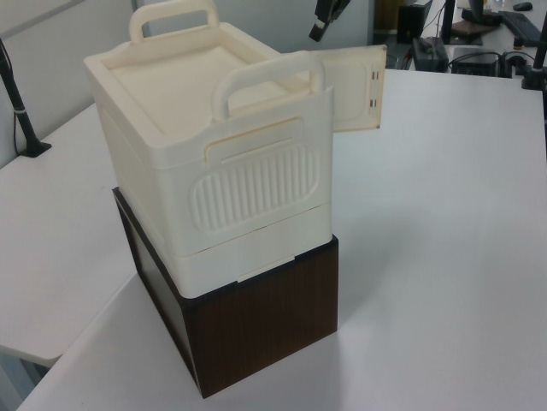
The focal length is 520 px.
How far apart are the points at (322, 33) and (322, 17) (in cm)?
4.0
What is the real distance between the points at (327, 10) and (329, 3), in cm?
1.7
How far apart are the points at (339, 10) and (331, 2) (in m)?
0.064
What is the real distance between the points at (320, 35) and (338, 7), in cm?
6.2
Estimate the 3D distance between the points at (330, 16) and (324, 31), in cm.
3.3
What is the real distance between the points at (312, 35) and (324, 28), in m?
0.025
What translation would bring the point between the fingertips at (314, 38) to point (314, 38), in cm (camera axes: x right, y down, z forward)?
-0.1, 0.2, -0.7
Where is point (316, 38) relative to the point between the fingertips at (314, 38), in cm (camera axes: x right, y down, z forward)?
0.4, 0.4, -0.8
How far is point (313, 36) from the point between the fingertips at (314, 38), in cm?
1.2
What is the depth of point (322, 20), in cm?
95.2
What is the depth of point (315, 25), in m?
0.963
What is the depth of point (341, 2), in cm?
92.5
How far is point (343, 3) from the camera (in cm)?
94.7
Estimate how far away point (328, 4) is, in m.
0.899
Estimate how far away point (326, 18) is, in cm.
93.0
